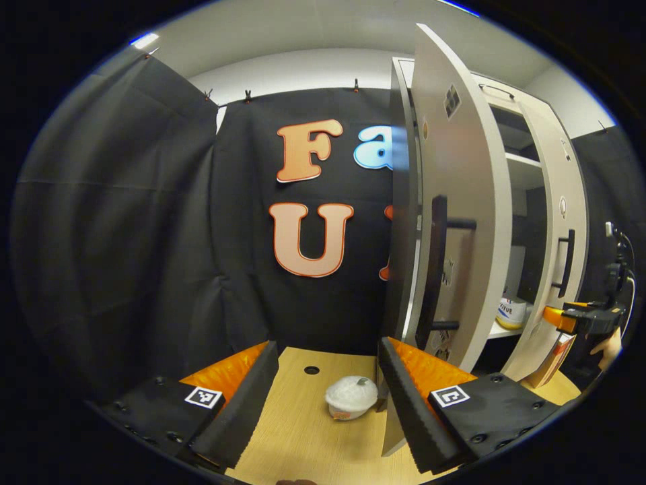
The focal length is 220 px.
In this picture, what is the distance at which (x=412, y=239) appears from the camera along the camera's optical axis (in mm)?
344

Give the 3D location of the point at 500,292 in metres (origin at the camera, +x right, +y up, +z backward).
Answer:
(0.126, -0.039, -0.110)

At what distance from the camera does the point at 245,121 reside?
819mm

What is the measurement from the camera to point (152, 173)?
0.513 meters

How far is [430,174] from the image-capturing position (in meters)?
0.293

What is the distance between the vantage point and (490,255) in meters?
0.116

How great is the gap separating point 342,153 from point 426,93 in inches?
20.92

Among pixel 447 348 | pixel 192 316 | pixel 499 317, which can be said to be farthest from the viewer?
pixel 192 316

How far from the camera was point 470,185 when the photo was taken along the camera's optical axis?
0.149 metres

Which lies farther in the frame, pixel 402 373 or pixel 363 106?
pixel 363 106

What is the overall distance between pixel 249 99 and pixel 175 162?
569 millimetres

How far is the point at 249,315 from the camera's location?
832 millimetres

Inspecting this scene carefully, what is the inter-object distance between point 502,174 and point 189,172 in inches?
34.23

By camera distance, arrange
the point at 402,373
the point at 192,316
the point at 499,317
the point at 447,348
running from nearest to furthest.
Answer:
the point at 402,373
the point at 447,348
the point at 499,317
the point at 192,316

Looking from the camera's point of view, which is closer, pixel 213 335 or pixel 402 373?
pixel 402 373

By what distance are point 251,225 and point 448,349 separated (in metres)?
0.821

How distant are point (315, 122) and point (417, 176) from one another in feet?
2.155

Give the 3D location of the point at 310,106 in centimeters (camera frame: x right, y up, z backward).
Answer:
(-6.1, 71.2, -81.1)

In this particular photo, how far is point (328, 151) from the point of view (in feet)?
2.514

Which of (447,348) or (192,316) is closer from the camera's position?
(447,348)

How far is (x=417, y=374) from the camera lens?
0.084 meters

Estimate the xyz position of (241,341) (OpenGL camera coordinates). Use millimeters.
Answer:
(-358, -491, -803)

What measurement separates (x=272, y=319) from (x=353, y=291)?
0.387 m
